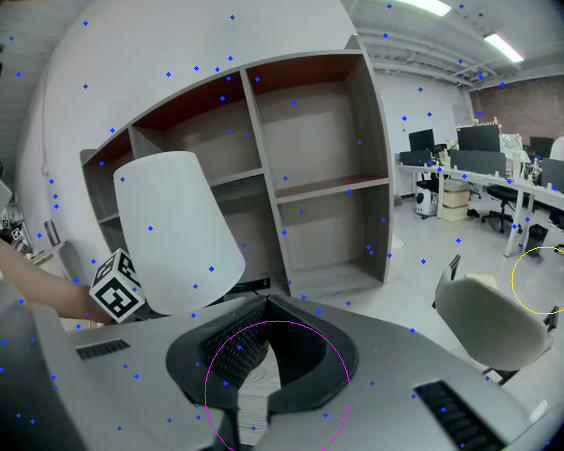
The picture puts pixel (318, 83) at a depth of 33.3 centimeters.
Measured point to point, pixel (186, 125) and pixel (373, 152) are 53.2 centimeters apart.
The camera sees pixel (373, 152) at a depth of 33.0 centimeters.
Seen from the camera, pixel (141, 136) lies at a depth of 29.6 centimeters.
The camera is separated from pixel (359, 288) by 41.3 centimeters.
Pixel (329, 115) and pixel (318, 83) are 9.9 centimeters apart.
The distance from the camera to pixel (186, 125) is 37.6 centimeters.
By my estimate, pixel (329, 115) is 36.9 centimeters from the camera.
